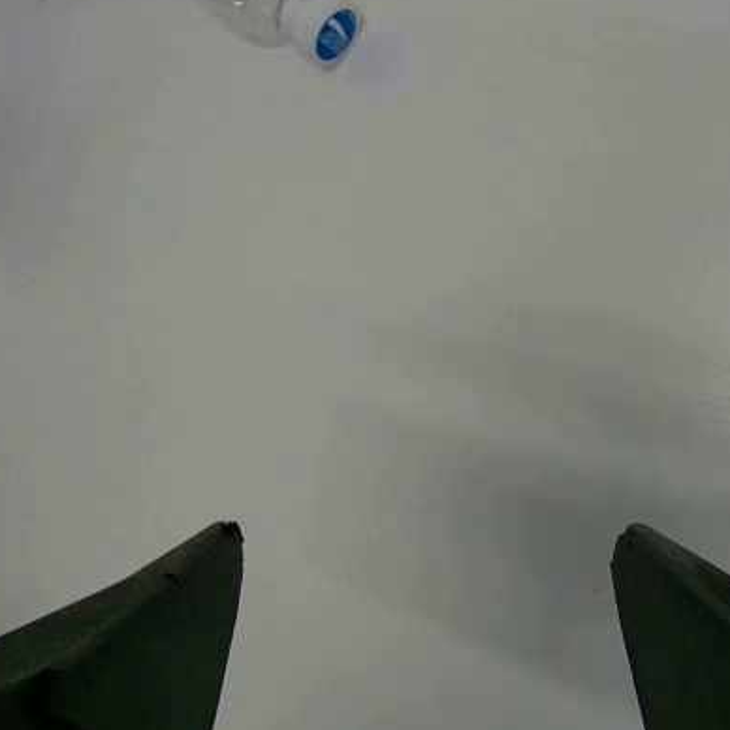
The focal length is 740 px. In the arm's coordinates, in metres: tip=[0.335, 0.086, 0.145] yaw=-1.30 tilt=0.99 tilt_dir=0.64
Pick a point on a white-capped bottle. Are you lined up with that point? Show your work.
White-capped bottle: pixel (269, 8)
Where the gripper would land if lowered vertically: (626, 499)
Offset right in the image ≈ -0.166 m
Offset up in the image ≈ 0.238 m
Image right, in the arm's axes = (cos(yaw), sin(yaw)) = (cos(-1.30), sin(-1.30)) = (0.267, -0.964)
Image up, in the arm's axes = (-sin(yaw), cos(yaw)) = (0.964, 0.267)
Move = offset right × image right + offset up × image up = -0.166 × (0.267, -0.964) + 0.238 × (0.964, 0.267) = (0.185, 0.224) m
Target = tip + move = (0.335, 0.086) + (0.185, 0.224) = (0.520, 0.310) m
Distance to move = √(0.185² + 0.224²) = 0.291 m
Lined up (within 0.02 m)? 0.291 ≥ 0.02, so no
